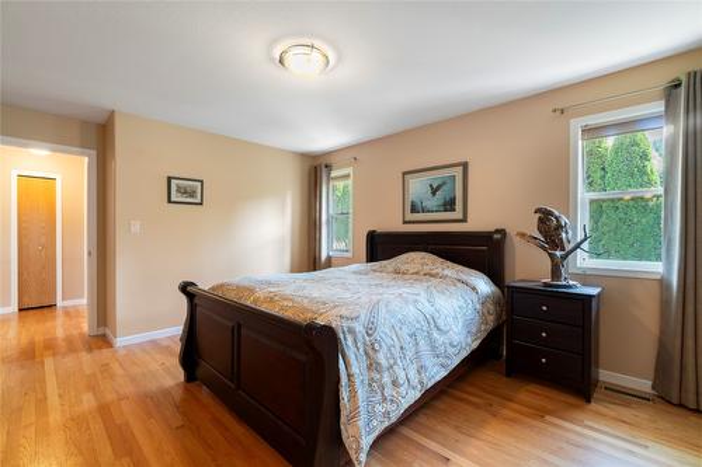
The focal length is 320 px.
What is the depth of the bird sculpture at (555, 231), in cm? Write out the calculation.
Edges: (552, 208), (552, 250)
Real span ≈ 32.8 cm
Span in the image = 250 - 208 = 42 px
Distance = focal length × real span / span in the image = 320 × 32.8 / 42 = 249.9 cm
